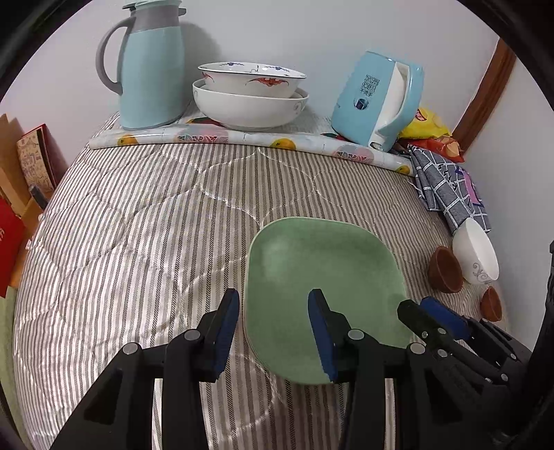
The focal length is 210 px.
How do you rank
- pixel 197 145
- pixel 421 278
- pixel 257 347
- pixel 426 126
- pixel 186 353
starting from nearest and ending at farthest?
pixel 186 353, pixel 257 347, pixel 421 278, pixel 197 145, pixel 426 126

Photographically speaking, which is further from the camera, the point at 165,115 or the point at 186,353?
the point at 165,115

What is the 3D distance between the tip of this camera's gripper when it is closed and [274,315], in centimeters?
3.3

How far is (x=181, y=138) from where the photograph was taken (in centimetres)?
26.1

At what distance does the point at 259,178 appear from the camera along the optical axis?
0.861 ft

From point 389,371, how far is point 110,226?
10.47 inches

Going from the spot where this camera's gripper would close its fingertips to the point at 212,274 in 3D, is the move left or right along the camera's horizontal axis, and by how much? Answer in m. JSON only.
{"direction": "left", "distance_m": 0.055}

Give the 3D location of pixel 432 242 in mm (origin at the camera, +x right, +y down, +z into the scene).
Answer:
(257, 1, 275)

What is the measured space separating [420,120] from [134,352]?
0.607m

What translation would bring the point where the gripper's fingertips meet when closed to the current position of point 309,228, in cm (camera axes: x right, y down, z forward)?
(3.3, -4.6, 5.8)

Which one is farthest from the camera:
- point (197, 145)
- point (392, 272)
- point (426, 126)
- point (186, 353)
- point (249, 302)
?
point (426, 126)

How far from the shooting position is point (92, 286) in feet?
0.486

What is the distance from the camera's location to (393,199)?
307 millimetres

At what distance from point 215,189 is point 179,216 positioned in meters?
0.054

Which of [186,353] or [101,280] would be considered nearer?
[186,353]

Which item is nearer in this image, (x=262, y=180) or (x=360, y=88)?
(x=262, y=180)

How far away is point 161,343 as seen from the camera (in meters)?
0.143

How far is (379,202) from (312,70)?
31.9 centimetres

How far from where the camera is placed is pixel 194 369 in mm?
64

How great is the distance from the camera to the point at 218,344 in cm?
7.8

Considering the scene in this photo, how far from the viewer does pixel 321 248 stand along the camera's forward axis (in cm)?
19.6

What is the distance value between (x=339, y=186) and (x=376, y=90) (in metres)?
0.203

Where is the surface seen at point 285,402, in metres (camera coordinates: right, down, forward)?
(0.009, 0.130, 0.137)

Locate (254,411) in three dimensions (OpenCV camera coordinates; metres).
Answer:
(-0.015, 0.134, 0.128)

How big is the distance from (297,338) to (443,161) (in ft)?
1.491

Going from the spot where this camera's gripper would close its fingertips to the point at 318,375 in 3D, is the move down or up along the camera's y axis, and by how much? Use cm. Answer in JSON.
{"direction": "down", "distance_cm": 5.6}

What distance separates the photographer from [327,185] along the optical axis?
0.282 metres
